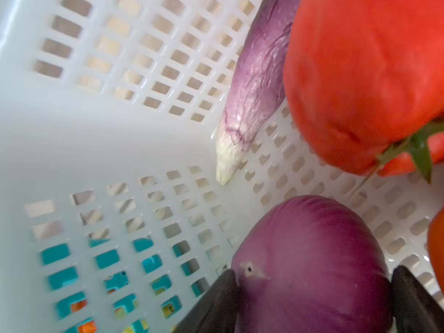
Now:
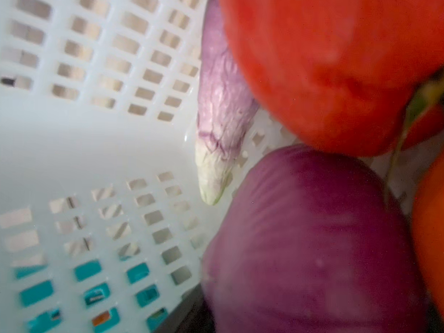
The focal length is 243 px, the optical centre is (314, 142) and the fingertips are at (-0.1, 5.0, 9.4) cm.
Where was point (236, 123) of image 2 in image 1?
[258, 123]
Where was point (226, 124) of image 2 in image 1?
[251, 124]
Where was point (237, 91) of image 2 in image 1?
[266, 100]
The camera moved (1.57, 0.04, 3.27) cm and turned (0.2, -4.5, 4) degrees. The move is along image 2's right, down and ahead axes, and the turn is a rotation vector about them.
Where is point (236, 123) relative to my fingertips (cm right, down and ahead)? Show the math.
Match in image 1: (258, 123)
Lens distortion: small
With the camera's turn undone = (258, 123) rotated by (-0.2, 4.5, -4) degrees = (277, 127)
Shift in x = 277 − 236 = 41 px
Pixels from centre = 277 − 314 = -37 px
Depth = (focal length × move right − pixels from centre × move ahead) / shift = (243 × 1.57 − (-37) × 3.27) / 41 = (381.51 − (-120.99)) / 41 = 502.5 / 41 = 12.3 cm
Right of the camera = (x − centre x) × depth / focal length = (236 − 314) × 12.3 / 243 = -3.9 cm
Down from the camera = (y − centre y) × depth / focal length = (123 − 142) × 12.3 / 243 = -1.0 cm
Offset = (right, down, depth) − fingertips = (-3.9, -1.0, 12.3) − (-0.1, 5.0, 9.4) = (-3.8, -6.0, 2.9) cm
Is that point where the fingertips would close? no
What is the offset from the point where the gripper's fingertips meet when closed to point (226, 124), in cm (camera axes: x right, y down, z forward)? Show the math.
Match in image 1: (251, 124)
Lens distortion: small
With the camera's turn undone = (251, 124) rotated by (-0.2, 4.5, -4) degrees = (270, 129)
Shift in x = 270 − 226 = 44 px
Pixels from centre = 270 − 314 = -44 px
Depth = (focal length × move right − pixels from centre × move ahead) / shift = (243 × 1.57 − (-44) × 3.27) / 44 = (381.51 − (-143.88)) / 44 = 525.39 / 44 = 11.9 cm
Right of the camera = (x − centre x) × depth / focal length = (226 − 314) × 11.9 / 243 = -4.3 cm
Down from the camera = (y − centre y) × depth / focal length = (124 − 142) × 11.9 / 243 = -0.9 cm
Offset = (right, down, depth) − fingertips = (-4.3, -0.9, 11.9) − (-0.1, 5.0, 9.4) = (-4.2, -5.9, 2.5) cm
Is that point where the fingertips would close? no
